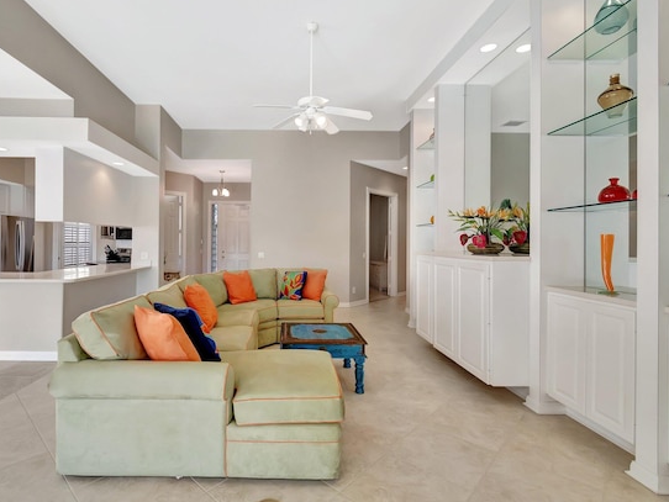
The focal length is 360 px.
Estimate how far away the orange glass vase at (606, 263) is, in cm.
237.9
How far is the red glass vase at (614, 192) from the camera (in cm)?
237.3
